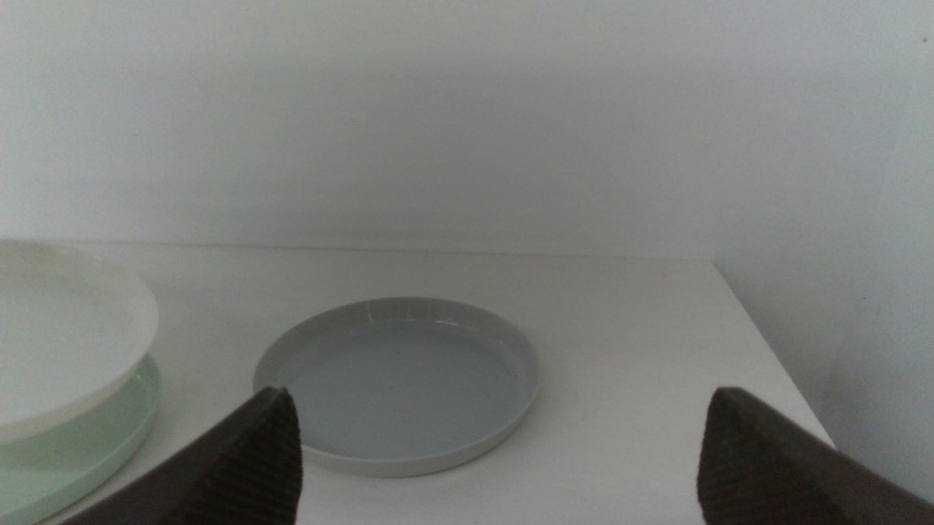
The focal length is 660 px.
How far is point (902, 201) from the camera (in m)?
0.572
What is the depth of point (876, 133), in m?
0.588
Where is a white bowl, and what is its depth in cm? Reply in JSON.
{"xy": [66, 350], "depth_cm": 45.6}
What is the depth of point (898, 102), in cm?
57.6
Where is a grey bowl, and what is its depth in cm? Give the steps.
Position in the image: (397, 384)
Edges: (253, 387), (539, 387)
Apparent size = 539 - 253 = 286 px
Real size ≈ 18.6 cm
Depth = focal length * real size / apparent size = 660 * 18.6 / 286 = 42.9 cm
